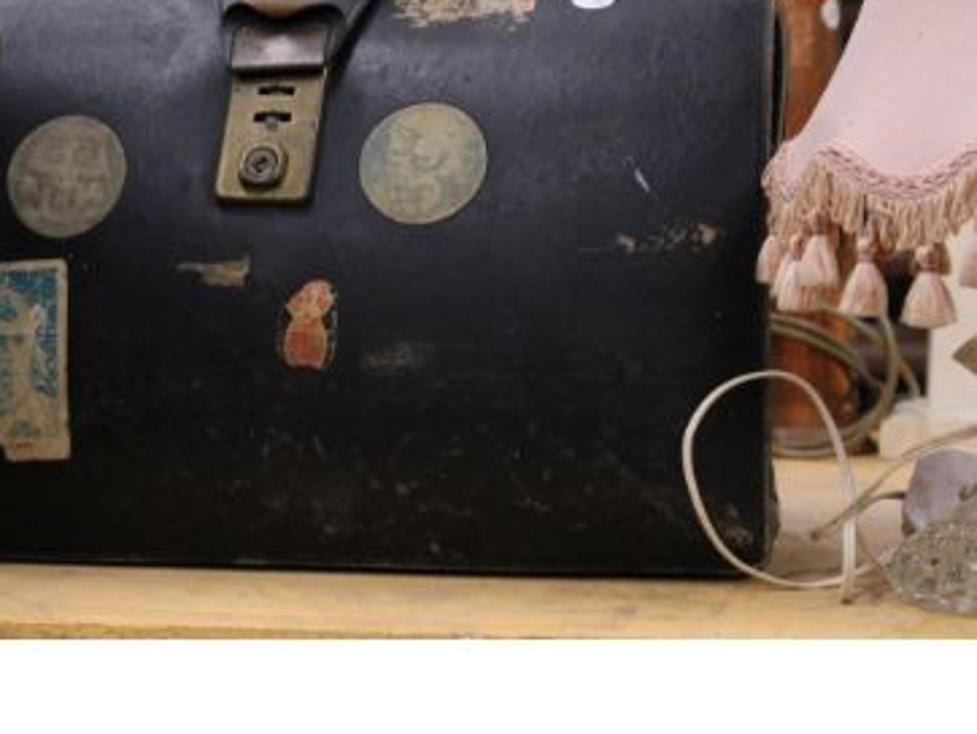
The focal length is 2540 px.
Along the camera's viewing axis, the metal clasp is 1.192 meters out.
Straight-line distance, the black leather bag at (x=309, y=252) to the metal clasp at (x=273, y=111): 0.070 meters.
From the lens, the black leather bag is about 1.175 meters away.
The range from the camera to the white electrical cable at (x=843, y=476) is 1.206 meters.
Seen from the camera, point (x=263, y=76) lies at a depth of 1.202 meters.
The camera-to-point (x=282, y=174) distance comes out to 1.178 meters.
